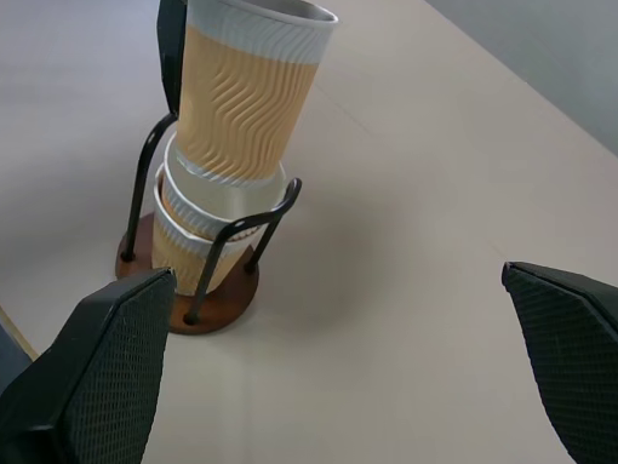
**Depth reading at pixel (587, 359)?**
around 78 millimeters

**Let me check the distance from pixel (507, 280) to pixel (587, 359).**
around 29 millimeters

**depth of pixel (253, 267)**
around 366 millimeters

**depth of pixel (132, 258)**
around 336 millimeters

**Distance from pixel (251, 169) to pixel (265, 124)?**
around 28 millimeters

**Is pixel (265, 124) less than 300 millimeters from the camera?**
yes

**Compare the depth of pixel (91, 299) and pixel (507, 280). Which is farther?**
pixel (507, 280)

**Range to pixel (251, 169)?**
around 248 millimeters

